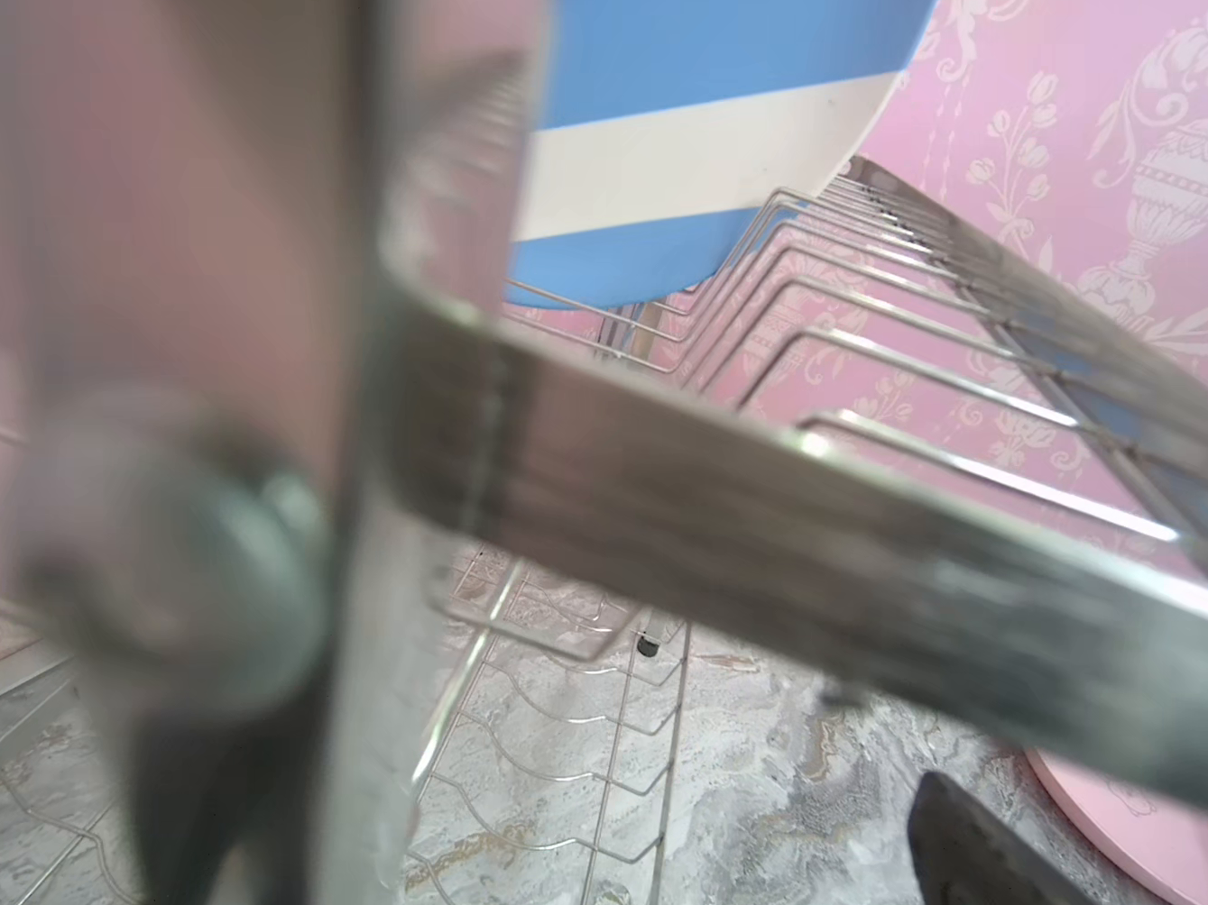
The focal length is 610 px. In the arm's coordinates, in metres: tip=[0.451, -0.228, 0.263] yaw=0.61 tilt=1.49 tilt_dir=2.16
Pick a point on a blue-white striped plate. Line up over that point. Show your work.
Blue-white striped plate: pixel (733, 50)
Where the gripper would land: below the picture
Error right in the picture ≈ 0.018 m
Error up in the picture ≈ 0.197 m
Picture right, in the arm's axes = (cos(yaw), sin(yaw)) = (cos(0.61), sin(0.61)) = (0.820, 0.573)
Picture up, in the arm's axes = (-sin(yaw), cos(yaw)) = (-0.573, 0.820)
Move = error right * picture right + error up * picture up = 0.018 * (0.820, 0.573) + 0.197 * (-0.573, 0.820) = (-0.098, 0.172) m
Goal = tip + move = (0.451, -0.228) + (-0.098, 0.172) = (0.353, -0.056) m
Length of the move = sqrt((-0.098)^2 + 0.172^2) = 0.198 m
Lined up to begin with (within 0.02 m)? 0.198 >= 0.02, so no
